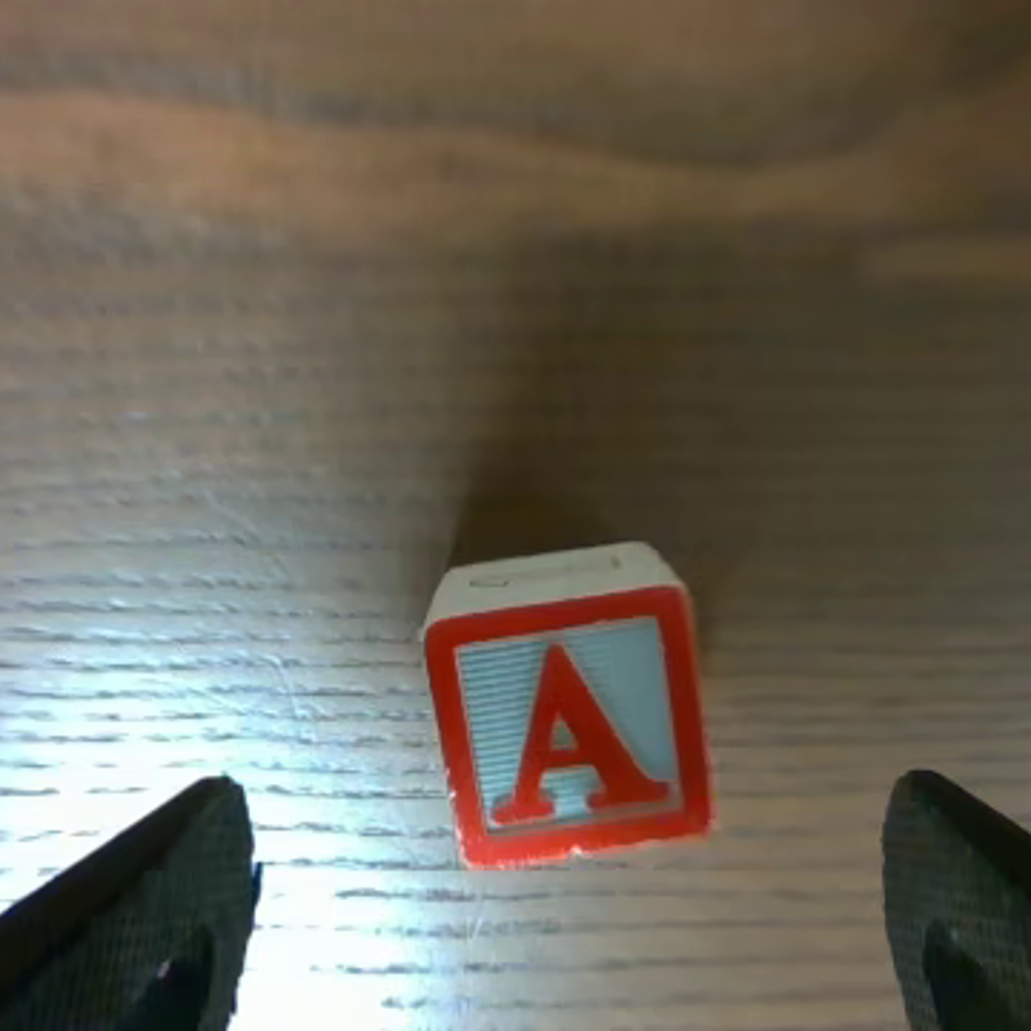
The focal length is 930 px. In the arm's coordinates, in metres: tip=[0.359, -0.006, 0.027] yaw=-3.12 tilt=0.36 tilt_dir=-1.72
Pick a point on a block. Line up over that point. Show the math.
Block: pixel (559, 640)
Going straight down, the gripper lands at: (549, 818)
Gap right in the image ≈ 0.001 m
Gap up in the image ≈ 0.020 m
Image right, in the arm's axes = (cos(yaw), sin(yaw)) = (cos(-3.12), sin(-3.12)) = (-1.000, -0.022)
Image up, in the arm's axes = (-sin(yaw), cos(yaw)) = (0.022, -1.000)
Move = gap right × image right + gap up × image up = 0.001 × (-1.000, -0.022) + 0.020 × (0.022, -1.000) = (-0.001, -0.020) m
Target = tip + move = (0.359, -0.006) + (-0.001, -0.020) = (0.358, -0.026) m
Distance to move = √((-0.001)² + (-0.020)²) = 0.02002 m
Lined up before moving (within 0.02 m)? 0.02002 ≥ 0.02, so no
